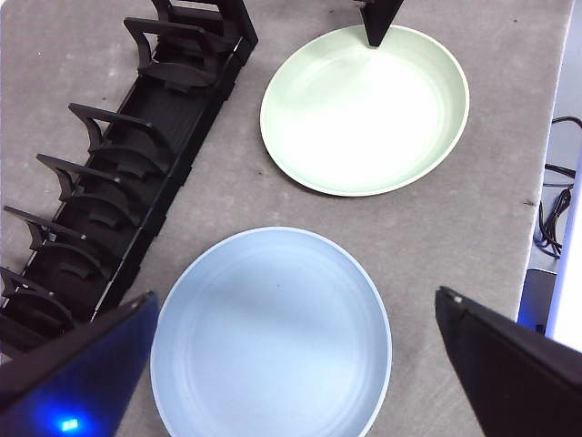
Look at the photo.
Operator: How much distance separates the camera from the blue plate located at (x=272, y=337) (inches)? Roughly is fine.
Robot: approx. 14 in
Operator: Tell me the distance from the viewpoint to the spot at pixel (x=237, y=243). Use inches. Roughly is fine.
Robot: approx. 15 in
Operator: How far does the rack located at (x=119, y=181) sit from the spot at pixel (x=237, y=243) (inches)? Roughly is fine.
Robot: approx. 5 in
